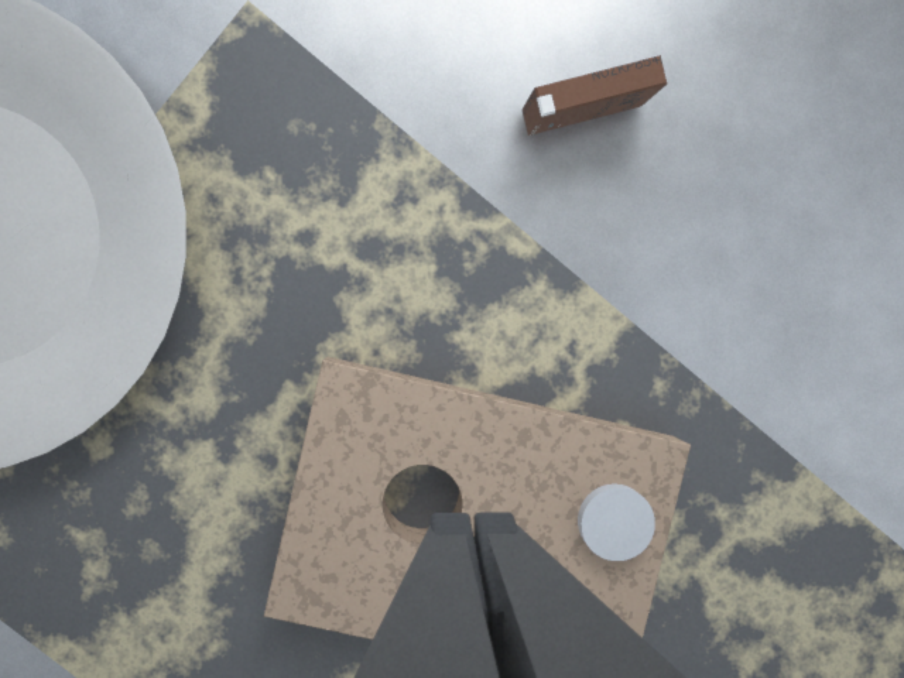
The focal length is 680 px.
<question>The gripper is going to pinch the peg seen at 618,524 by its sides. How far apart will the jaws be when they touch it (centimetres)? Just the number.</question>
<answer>3</answer>
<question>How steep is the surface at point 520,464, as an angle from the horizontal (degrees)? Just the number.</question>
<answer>0</answer>
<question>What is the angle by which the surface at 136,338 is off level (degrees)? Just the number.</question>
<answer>26</answer>
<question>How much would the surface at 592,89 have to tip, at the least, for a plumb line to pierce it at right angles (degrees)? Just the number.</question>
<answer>0</answer>
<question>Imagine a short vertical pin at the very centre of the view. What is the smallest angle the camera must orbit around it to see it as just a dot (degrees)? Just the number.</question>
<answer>5</answer>
